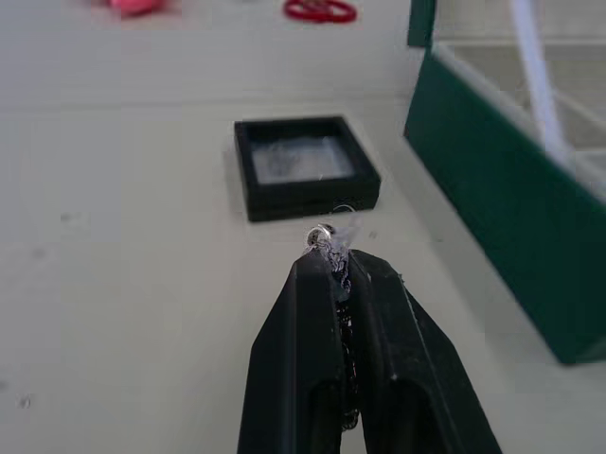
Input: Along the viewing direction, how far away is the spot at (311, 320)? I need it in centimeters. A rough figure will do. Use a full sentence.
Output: In this image, the depth of the spot at (311, 320) is roughly 7 centimeters.
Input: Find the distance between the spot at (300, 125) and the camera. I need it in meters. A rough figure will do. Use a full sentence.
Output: The spot at (300, 125) sits 0.23 meters from the camera.
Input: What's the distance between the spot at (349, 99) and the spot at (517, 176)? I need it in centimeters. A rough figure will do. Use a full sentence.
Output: A straight line from the spot at (349, 99) to the spot at (517, 176) would be 17 centimeters long.
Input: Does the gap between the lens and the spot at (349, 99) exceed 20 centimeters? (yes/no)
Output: yes
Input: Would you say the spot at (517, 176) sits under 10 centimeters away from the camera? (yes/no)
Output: no
